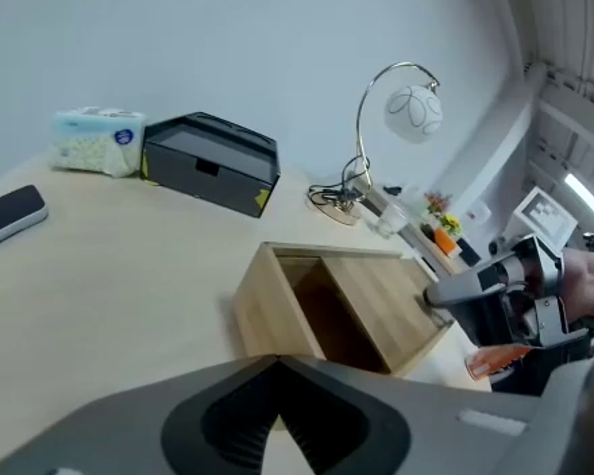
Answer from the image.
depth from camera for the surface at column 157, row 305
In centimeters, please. 14.7 centimeters.
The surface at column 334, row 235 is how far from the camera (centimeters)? 42.7 centimeters.
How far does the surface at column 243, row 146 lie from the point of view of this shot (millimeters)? 408 millimeters.
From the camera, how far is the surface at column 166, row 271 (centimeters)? 17.7 centimeters.
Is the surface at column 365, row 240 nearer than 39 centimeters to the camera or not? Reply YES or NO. NO.
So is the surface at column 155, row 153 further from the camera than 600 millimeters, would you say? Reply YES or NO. NO.
